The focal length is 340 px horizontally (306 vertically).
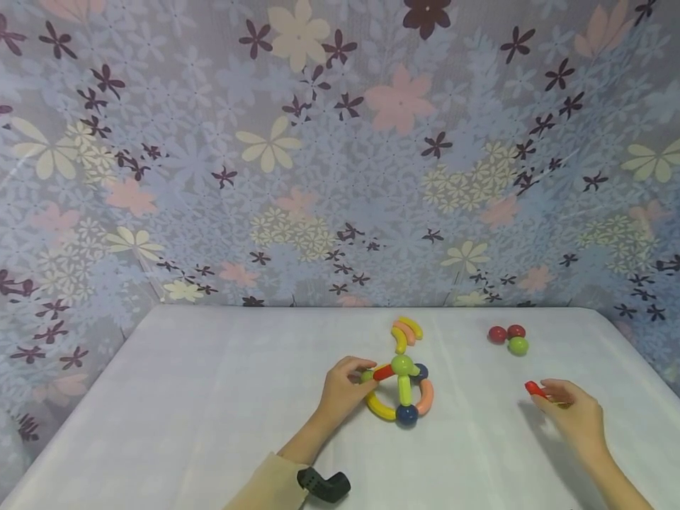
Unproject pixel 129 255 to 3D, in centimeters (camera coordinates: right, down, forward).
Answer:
(-40.5, 0.0, 69.3)

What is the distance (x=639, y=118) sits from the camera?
19.94 inches

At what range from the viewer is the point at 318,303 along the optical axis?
0.78 m

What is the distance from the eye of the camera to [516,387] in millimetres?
573

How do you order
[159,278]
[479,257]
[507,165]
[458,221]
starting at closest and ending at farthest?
[507,165] → [458,221] → [479,257] → [159,278]

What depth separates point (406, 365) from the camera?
523 millimetres

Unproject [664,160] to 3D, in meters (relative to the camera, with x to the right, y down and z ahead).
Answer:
(0.525, -0.170, 0.516)

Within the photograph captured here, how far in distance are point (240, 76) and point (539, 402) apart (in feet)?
2.15

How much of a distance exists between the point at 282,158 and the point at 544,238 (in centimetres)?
51.8

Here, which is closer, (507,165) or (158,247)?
(507,165)

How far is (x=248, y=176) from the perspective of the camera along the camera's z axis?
543 mm

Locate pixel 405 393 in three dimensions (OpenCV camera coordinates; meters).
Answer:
(0.102, 0.238, 0.526)

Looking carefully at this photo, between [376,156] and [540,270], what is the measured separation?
0.47 metres

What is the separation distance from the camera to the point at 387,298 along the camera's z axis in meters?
0.76

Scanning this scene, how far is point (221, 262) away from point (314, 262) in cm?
18.6

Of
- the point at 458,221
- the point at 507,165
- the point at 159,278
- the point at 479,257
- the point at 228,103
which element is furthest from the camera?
the point at 159,278

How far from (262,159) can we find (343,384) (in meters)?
0.40

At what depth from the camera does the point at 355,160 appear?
1.664ft

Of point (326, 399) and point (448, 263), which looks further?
point (448, 263)

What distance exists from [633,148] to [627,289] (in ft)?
1.02

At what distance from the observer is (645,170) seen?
0.54 m

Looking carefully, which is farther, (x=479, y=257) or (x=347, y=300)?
(x=347, y=300)

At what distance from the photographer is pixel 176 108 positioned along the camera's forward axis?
18.59 inches
